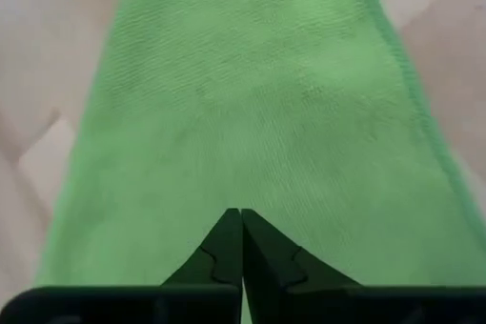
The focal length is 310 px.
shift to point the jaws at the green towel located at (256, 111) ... 8 mm to the right, 28 mm up
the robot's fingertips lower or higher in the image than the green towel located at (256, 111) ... lower
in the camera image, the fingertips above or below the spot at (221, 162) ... below
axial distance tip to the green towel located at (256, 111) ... 53 mm
